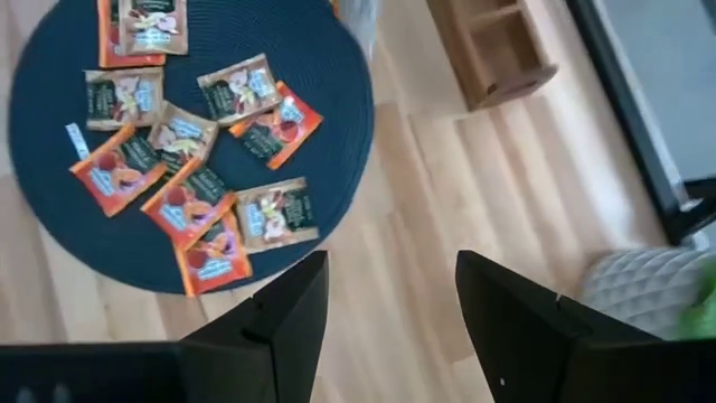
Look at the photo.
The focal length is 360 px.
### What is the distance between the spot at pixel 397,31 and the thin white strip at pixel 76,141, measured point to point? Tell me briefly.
About 363 mm.

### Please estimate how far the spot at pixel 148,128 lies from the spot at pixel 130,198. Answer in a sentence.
The distance is about 75 mm.

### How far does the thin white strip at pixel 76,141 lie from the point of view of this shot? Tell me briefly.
About 370 mm from the camera.

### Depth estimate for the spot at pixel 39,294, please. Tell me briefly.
352 mm from the camera.

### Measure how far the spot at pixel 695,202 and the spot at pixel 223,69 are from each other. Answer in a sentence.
That's roughly 542 mm.

